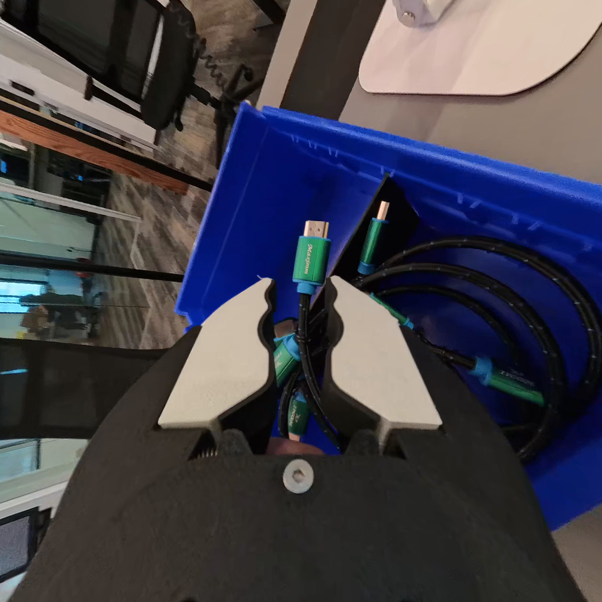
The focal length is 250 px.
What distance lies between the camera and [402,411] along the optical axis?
64mm

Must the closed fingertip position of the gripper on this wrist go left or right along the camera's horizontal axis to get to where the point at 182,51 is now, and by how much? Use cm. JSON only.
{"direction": "left", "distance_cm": 51.9}

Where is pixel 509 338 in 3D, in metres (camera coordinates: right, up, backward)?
(0.119, -0.021, -0.145)

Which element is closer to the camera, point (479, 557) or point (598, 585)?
point (479, 557)

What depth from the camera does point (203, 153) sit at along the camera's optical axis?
215.4 centimetres

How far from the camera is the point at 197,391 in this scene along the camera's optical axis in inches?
2.74

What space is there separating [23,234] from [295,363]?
21.598 ft

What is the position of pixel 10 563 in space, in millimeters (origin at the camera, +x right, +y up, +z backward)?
(-1015, -919, -883)

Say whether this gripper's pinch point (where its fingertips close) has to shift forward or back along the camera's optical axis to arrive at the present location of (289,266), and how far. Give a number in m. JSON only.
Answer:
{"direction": "forward", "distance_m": 0.161}

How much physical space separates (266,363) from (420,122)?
0.764 ft

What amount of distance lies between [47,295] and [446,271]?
20.146 ft

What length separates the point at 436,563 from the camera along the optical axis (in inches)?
1.54

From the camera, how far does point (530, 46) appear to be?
0.512ft

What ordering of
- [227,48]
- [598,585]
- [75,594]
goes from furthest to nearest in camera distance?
[227,48]
[598,585]
[75,594]

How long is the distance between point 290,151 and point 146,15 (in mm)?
1841

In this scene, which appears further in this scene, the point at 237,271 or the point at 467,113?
the point at 237,271

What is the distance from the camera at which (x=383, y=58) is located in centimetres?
22.6

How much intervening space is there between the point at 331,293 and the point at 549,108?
178 mm

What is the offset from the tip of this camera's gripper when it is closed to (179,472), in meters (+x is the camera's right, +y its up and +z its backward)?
(-0.024, -0.044, 0.093)

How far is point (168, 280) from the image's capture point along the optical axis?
154.1 centimetres

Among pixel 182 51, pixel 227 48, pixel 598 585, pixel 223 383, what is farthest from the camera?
pixel 227 48

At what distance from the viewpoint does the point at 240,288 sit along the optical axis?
306 millimetres

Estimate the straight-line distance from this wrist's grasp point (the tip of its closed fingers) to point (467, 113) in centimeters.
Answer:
17.6

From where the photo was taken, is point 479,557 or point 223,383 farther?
point 223,383

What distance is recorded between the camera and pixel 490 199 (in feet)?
0.332

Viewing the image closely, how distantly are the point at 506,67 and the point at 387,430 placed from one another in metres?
0.238

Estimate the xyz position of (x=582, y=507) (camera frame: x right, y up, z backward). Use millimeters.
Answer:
(112, -82, -101)
